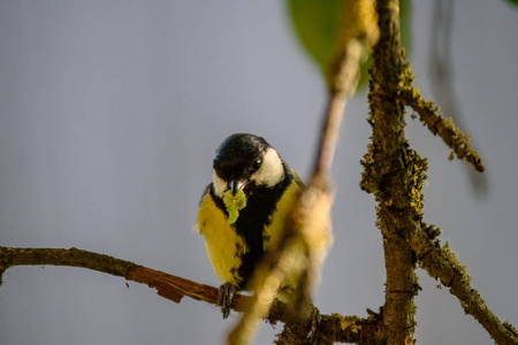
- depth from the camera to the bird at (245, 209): 359 millimetres
